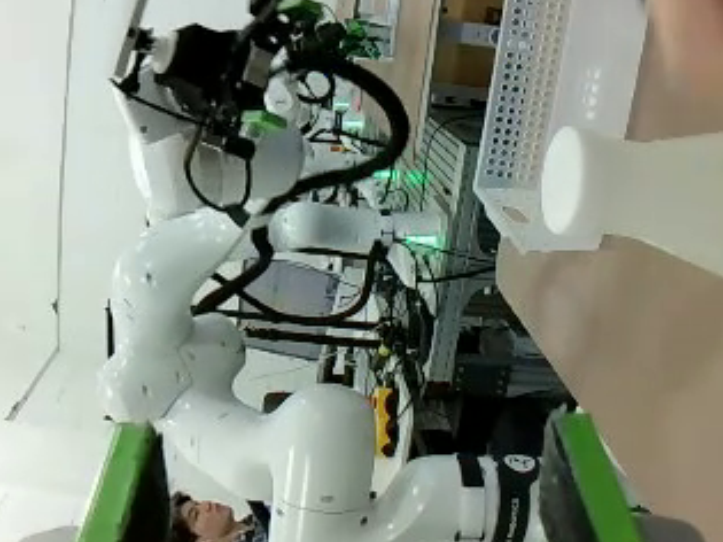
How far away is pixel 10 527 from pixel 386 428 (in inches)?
76.66

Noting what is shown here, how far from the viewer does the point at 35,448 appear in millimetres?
3663

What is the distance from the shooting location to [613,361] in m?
0.688

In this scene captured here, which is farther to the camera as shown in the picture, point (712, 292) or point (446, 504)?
point (446, 504)

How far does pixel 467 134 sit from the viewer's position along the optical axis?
208.2cm

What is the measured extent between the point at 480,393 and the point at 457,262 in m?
0.447

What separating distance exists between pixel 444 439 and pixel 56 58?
8.973 ft

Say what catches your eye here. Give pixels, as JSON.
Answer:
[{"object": "flask", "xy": [714, 210]}]

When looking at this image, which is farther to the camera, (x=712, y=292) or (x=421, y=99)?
(x=421, y=99)

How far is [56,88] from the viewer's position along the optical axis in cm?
391.9

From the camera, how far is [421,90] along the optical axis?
1.724 m

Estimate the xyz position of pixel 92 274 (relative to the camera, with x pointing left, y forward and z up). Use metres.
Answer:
(1.439, 4.299, -0.028)

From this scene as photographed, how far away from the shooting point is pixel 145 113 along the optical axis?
70.3 cm

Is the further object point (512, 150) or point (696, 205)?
point (512, 150)

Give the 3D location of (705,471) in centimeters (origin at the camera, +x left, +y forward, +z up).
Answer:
(-23.3, 51.9, -13.8)

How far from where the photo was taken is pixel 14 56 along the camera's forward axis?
12.549ft

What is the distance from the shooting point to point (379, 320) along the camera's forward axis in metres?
2.338

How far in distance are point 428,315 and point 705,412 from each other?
1.548 m
